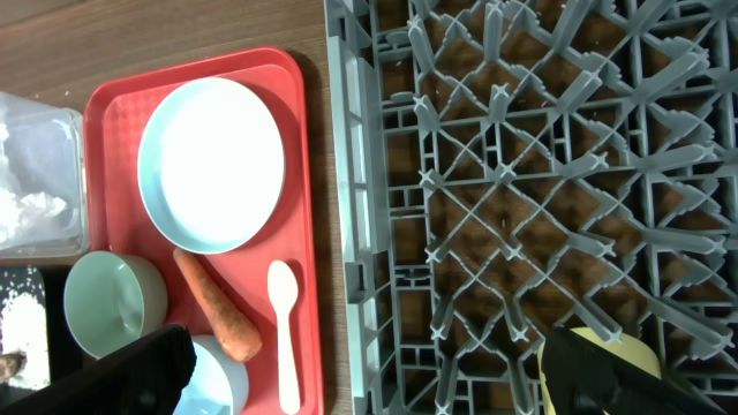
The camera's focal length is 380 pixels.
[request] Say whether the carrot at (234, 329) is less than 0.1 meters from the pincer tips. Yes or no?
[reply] no
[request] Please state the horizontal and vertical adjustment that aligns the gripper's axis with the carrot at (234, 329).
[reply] 0.131 meters to the left; 0.194 meters down
